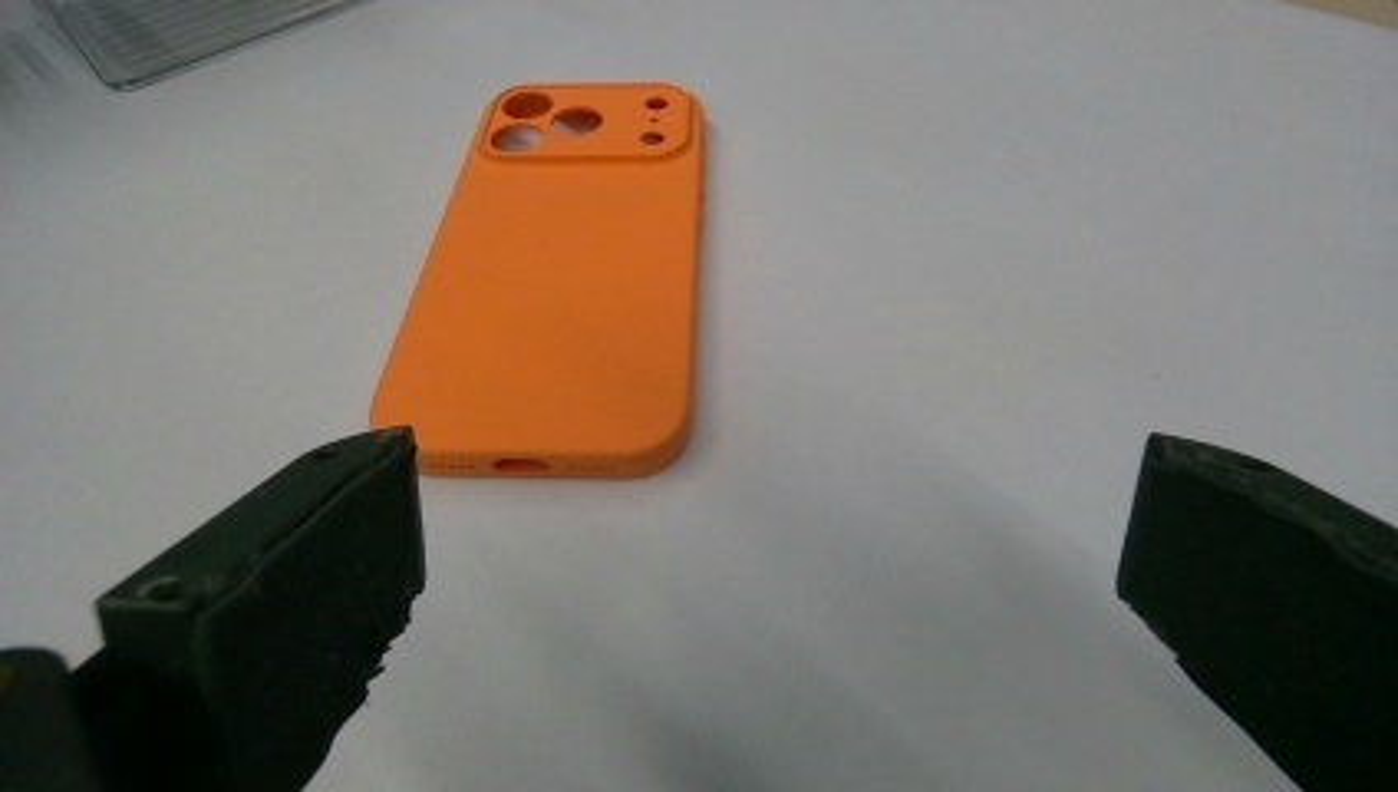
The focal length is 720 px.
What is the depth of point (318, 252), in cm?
21.7
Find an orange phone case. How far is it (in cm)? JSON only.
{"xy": [552, 282], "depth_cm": 19.0}
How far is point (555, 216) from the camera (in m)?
0.206
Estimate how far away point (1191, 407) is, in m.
0.174
